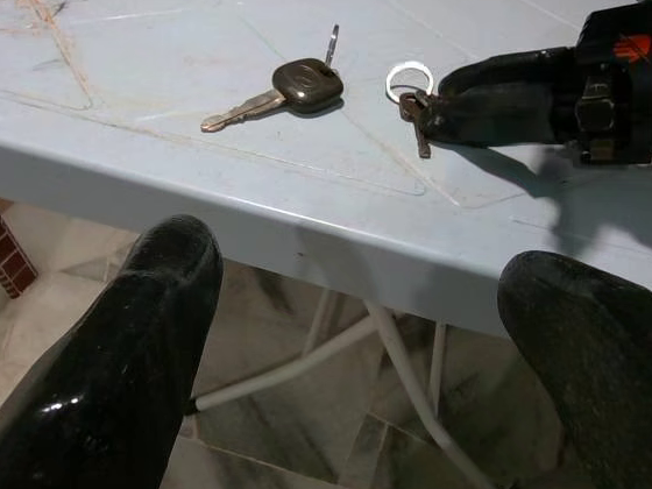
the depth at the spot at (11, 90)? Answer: 23.8 cm
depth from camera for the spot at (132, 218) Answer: 22.2 cm
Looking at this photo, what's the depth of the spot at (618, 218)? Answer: 21.1 cm
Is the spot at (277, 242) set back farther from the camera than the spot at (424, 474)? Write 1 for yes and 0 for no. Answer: 0
